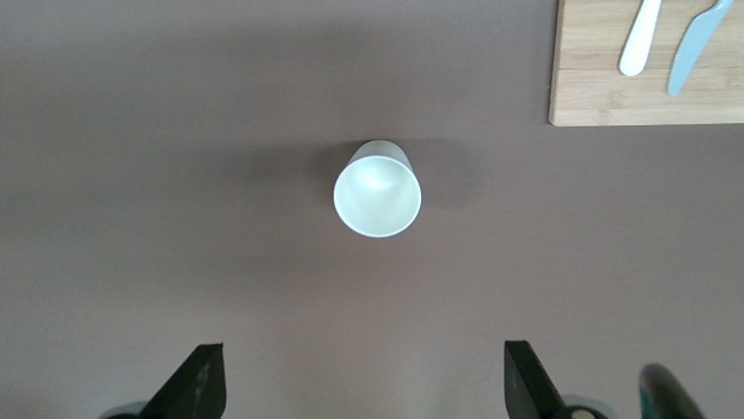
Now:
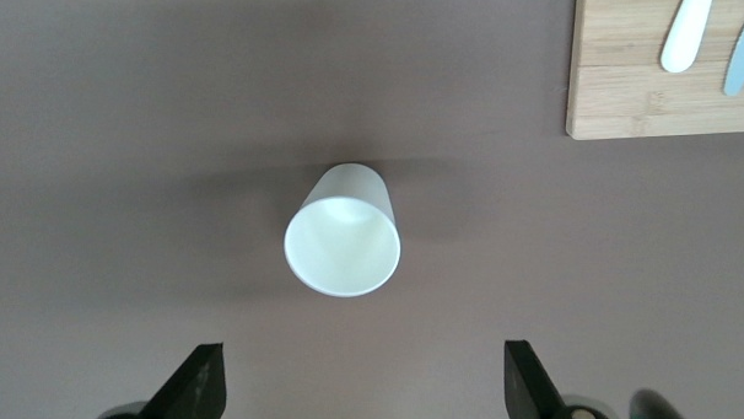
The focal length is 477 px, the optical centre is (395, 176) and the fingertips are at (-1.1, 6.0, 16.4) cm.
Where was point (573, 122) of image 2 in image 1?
[554, 112]
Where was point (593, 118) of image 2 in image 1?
[569, 109]
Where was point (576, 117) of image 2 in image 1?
[556, 108]
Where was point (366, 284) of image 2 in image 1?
[392, 228]
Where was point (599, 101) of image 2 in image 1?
[574, 96]
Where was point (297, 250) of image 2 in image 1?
[342, 199]
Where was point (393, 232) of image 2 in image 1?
[415, 187]
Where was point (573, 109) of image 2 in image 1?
[554, 102]
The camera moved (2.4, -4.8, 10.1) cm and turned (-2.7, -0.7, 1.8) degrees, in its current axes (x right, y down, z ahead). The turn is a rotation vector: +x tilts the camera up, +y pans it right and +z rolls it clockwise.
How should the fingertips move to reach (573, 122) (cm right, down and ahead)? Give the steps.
Match in image 1: (554, 112)
Lens distortion: small
With the camera's turn undone = (554, 112) rotated by (2.7, 0.7, -1.8) degrees = (559, 84)
Disparity in y = 84 - 122 = -38 px
Pixels from centre = 84 - 176 = -92 px
Depth = (focal length * move down - pixels from centre * move ahead) / disparity = (477 * (-4.8) - (-92) * 10.1) / (-38) = (-2289.6 - (-929.2)) / (-38) = -1360.4 / (-38) = 35.8 cm
Right of the camera = (x - centre x) * depth / focal length = (573 - 395) * 35.8 / 477 = 13.4 cm
Down from the camera = (y - centre y) * depth / focal length = (122 - 176) * 35.8 / 477 = -4.1 cm
From the fingertips = (right, down, depth) - fingertips = (13.4, -4.1, 35.8) - (-1.1, 6.0, 16.4) = (14.5, -10.1, 19.4) cm
Between the fingers? no
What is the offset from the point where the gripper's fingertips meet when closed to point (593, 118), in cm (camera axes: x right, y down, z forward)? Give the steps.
Match in image 1: (569, 109)
Lens distortion: small
With the camera's turn undone = (569, 109) rotated by (2.7, 0.7, -1.8) degrees = (574, 80)
Disparity in y = 80 - 118 = -38 px
Pixels from centre = 80 - 176 = -96 px
Depth = (focal length * move down - pixels from centre * move ahead) / disparity = (477 * (-4.8) - (-96) * 10.1) / (-38) = (-2289.6 - (-969.6)) / (-38) = -1320 / (-38) = 34.7 cm
Right of the camera = (x - centre x) * depth / focal length = (593 - 395) * 34.7 / 477 = 14.4 cm
Down from the camera = (y - centre y) * depth / focal length = (118 - 176) * 34.7 / 477 = -4.2 cm
From the fingertips = (right, down, depth) - fingertips = (14.4, -4.2, 34.7) - (-1.1, 6.0, 16.4) = (15.5, -10.2, 18.3) cm
Between the fingers? no
